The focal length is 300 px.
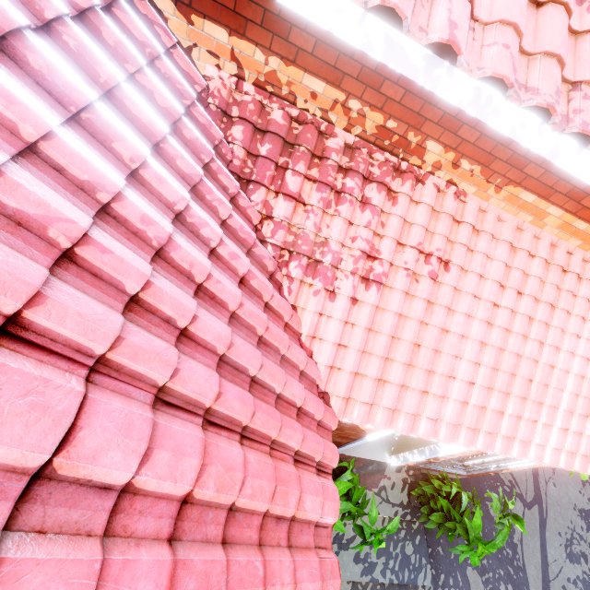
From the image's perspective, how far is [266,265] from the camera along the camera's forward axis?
3.08 m

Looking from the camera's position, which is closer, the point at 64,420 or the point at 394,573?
the point at 64,420

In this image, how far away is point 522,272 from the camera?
13.3ft

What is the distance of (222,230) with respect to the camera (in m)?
2.68

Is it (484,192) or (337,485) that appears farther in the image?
(337,485)

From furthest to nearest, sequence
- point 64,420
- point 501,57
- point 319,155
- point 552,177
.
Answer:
1. point 552,177
2. point 319,155
3. point 501,57
4. point 64,420

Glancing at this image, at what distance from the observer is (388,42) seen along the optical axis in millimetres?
2236

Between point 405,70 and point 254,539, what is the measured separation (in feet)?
12.0

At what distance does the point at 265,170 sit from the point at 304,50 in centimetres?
113

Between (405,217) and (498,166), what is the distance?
1215 mm

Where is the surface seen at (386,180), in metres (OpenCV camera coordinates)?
(1.08, -1.35, 3.47)

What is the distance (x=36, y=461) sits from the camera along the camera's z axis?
3.67ft

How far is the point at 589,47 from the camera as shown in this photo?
2666 mm

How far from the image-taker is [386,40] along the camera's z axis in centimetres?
222

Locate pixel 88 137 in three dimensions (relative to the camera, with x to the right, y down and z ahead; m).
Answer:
(-1.22, -0.93, 1.74)

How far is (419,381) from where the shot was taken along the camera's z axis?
148 inches

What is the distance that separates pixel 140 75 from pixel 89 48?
1.29ft

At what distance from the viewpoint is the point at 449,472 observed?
22.8 feet

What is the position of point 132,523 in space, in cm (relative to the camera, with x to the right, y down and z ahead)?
(-77, 108, 139)

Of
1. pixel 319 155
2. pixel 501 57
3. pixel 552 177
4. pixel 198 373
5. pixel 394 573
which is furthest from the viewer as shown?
pixel 394 573

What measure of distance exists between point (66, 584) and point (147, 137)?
96.1 inches

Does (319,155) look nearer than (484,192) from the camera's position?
Yes

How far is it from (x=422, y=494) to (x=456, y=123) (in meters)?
6.47
